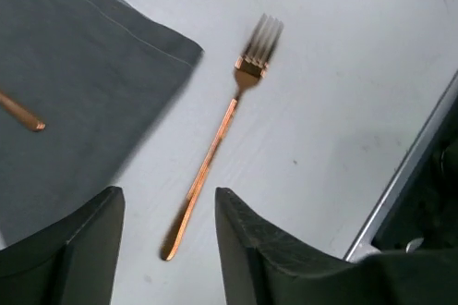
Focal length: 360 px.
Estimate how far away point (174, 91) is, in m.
0.293
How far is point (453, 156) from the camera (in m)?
0.272
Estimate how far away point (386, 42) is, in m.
0.322
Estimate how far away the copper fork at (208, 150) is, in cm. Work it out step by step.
Actual size ≈ 21.6 cm
Edges: (162, 244), (275, 18)
Apparent size = √((275 − 162)² + (244 − 18)²) = 253 px
Depth = focal length × actual size ÷ apparent size = 360 × 21.6 ÷ 253 = 30.7 cm
